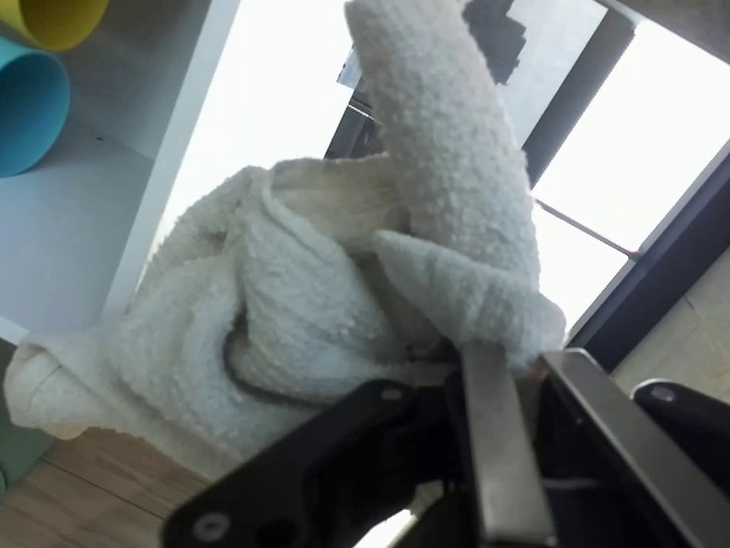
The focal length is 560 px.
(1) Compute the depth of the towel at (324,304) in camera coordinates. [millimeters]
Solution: Somewhere near 145 millimeters.
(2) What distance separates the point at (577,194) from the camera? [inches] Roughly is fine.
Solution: Close to 126 inches.
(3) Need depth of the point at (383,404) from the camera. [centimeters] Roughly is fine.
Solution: Maybe 11 centimeters.
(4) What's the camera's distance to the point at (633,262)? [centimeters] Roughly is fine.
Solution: About 325 centimeters from the camera.
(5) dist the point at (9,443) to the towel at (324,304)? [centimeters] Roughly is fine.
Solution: Close to 252 centimeters.
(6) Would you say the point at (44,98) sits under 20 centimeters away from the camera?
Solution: No.
